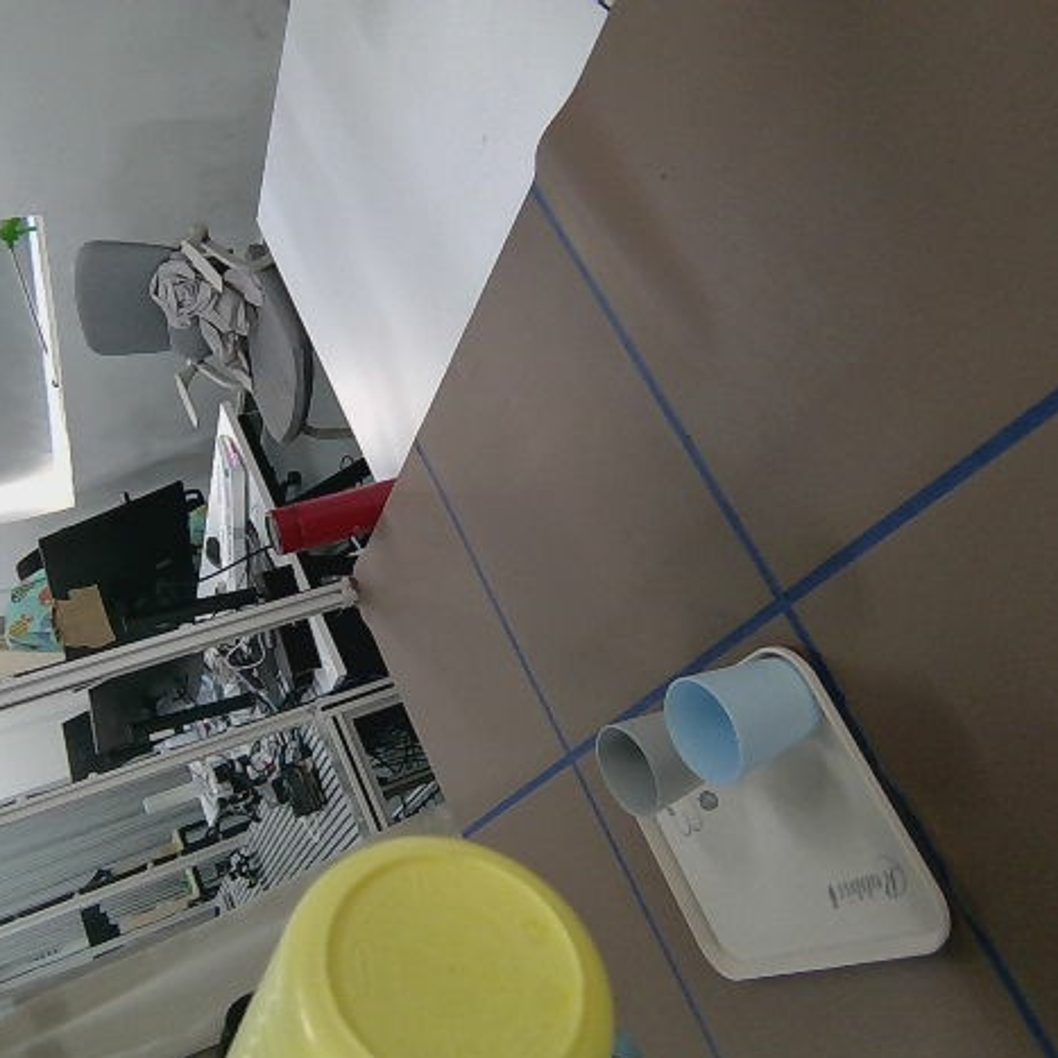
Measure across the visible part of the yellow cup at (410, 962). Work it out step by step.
True size ≈ 5.5 cm
Edges: (272, 962), (601, 962)
Apparent size = 601 - 272 = 329 px
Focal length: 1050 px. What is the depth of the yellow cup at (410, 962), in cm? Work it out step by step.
Depth = focal length × true size / apparent size = 1050 × 5.5 / 329 = 17.6 cm
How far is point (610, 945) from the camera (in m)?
1.12
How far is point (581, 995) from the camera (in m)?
0.17
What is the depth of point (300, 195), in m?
1.62
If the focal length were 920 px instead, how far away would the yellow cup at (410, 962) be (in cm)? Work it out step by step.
Depth = focal length × true size / apparent size = 920 × 5.5 / 329 = 15.4 cm
